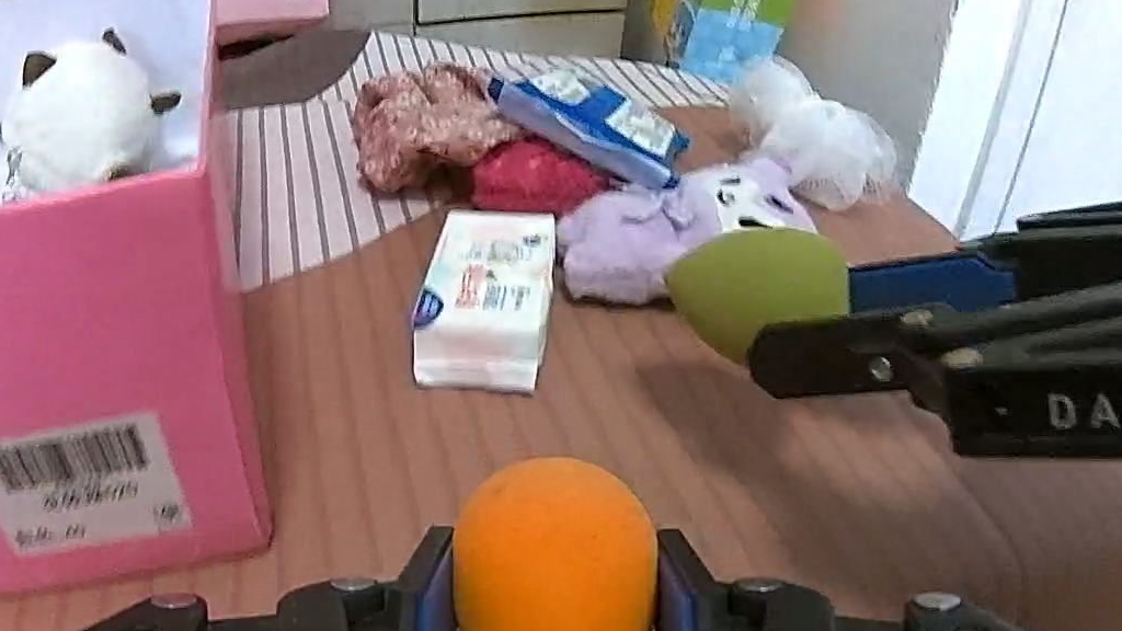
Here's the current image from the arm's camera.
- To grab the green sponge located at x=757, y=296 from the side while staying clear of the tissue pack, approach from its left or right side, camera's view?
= right
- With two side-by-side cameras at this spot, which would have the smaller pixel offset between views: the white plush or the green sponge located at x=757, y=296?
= the white plush
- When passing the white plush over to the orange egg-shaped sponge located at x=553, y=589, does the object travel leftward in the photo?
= no
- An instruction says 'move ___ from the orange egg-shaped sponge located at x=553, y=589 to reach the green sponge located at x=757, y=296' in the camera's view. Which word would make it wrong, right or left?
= left
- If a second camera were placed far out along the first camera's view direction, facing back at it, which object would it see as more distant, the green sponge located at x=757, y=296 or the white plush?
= the green sponge
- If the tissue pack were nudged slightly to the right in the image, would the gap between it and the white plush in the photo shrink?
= no
